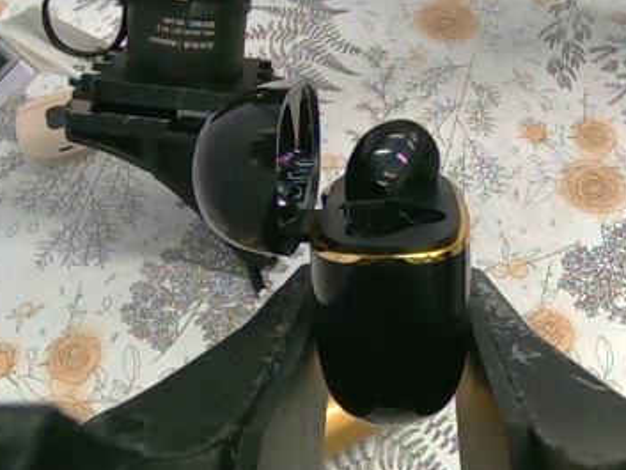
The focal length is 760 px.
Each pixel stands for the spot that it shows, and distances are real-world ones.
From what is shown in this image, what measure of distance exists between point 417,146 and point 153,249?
1.188ft

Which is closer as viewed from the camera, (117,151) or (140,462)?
(140,462)

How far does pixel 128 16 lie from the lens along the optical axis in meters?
0.353

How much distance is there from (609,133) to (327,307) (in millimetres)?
419

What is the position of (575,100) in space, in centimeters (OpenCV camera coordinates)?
(17.5, -9.0, 48.8)

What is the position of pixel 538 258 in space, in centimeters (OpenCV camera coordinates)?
(12.9, 1.3, 42.4)

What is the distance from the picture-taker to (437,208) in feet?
0.338

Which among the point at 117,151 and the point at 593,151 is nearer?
the point at 117,151

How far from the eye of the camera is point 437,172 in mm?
107

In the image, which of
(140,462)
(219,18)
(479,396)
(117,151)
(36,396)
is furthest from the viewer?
(36,396)

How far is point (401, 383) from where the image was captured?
10.3 centimetres

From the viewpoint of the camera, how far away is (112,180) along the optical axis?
48.3 cm

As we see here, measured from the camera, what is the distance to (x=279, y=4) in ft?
1.849

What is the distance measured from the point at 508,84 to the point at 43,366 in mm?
330

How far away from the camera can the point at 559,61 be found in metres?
0.509

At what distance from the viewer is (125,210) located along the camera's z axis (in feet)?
1.540

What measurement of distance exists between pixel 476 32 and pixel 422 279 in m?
0.470

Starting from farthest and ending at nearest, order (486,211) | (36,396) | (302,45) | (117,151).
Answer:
(302,45)
(486,211)
(36,396)
(117,151)

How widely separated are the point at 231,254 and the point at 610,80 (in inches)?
10.94

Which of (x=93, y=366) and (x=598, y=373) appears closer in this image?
(x=598, y=373)

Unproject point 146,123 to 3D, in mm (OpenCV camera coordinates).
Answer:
(-76, -53, 364)

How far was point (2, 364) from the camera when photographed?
42.0cm

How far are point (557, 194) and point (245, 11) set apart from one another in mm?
214
